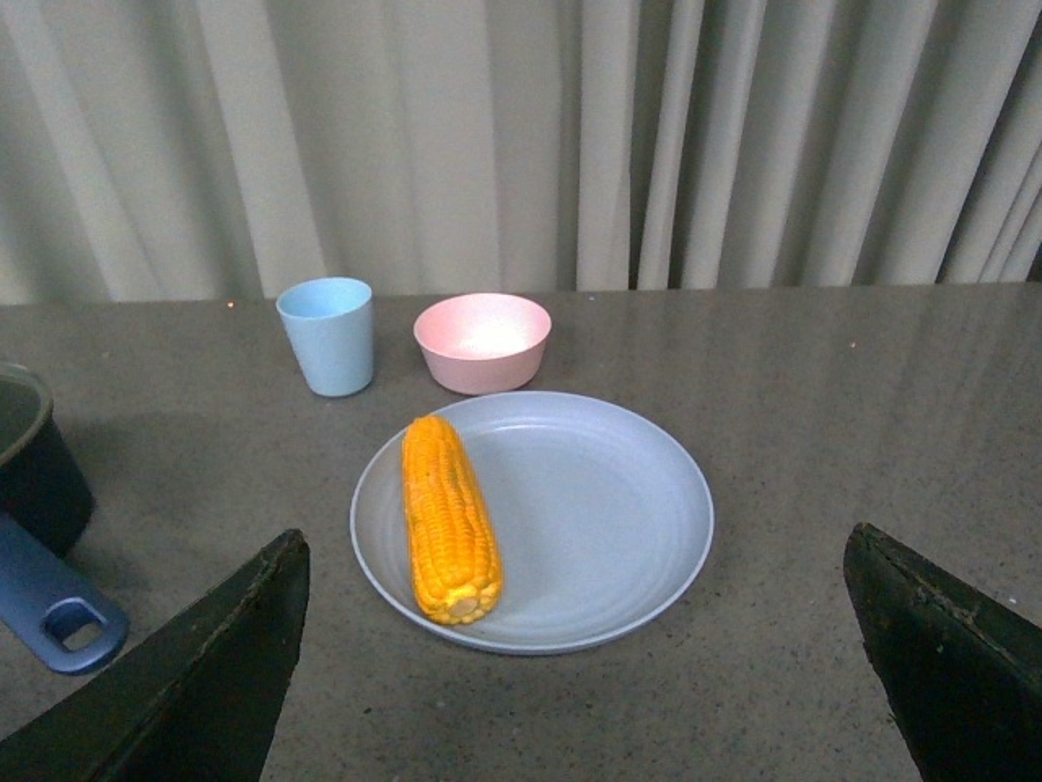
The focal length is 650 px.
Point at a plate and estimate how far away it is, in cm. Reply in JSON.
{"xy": [603, 507], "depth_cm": 42.3}
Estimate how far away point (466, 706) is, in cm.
31.5
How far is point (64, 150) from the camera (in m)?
0.609
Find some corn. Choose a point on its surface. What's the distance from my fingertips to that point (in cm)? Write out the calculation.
Where the fingertips would meet: pixel (572, 544), depth ≈ 10.0 cm
Corn: pixel (448, 515), depth ≈ 36.0 cm
Ahead = object depth - fingertip depth = 36.0 - 10.0 = 26.0 cm
Right of the fingertips ≈ -4.8 cm
Down from the fingertips ≈ 4.2 cm
Total distance = √(ahead² + right² + down²) = √(26.0² + (-4.8)² + 4.2²) = 26.8 cm
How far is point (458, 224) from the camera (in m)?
0.664
